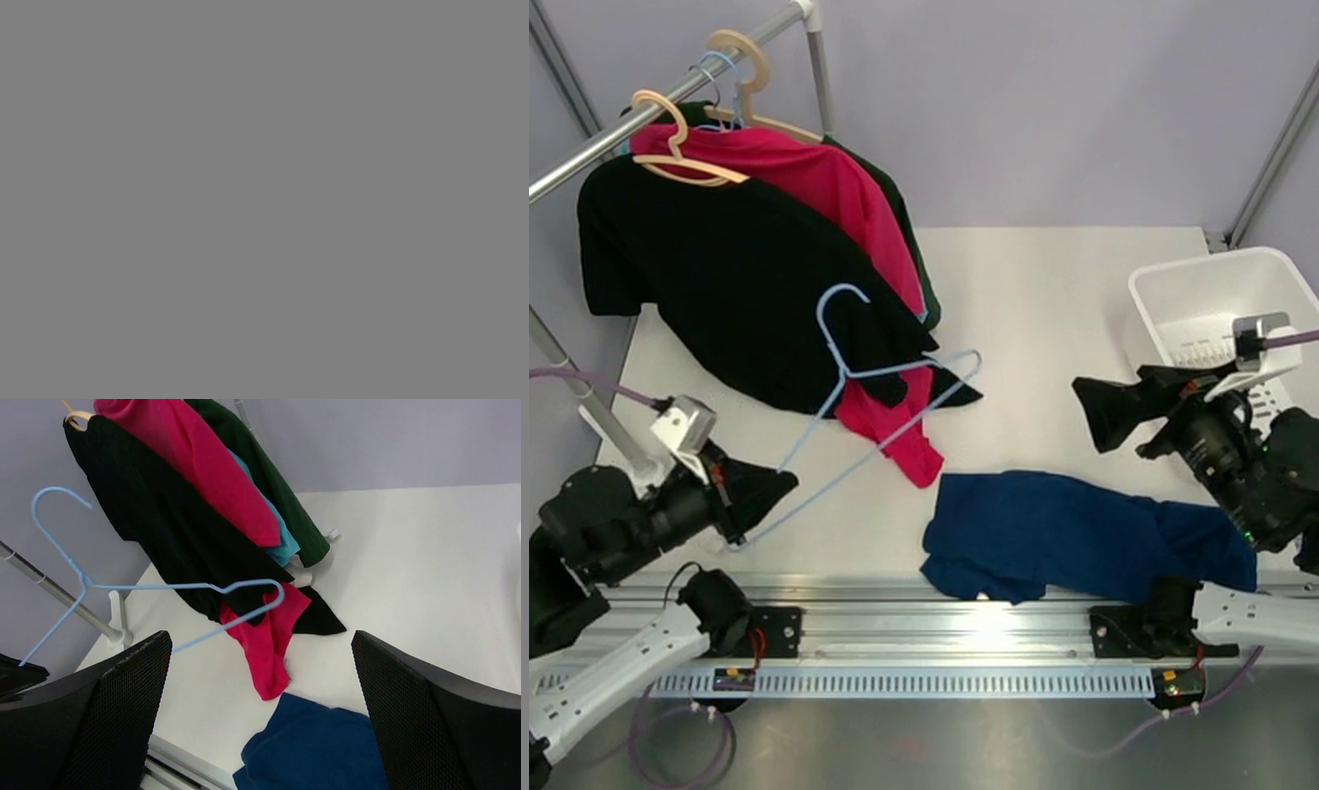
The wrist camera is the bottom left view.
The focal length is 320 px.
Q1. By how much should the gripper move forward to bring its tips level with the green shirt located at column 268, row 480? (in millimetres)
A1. 396

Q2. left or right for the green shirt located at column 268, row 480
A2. right

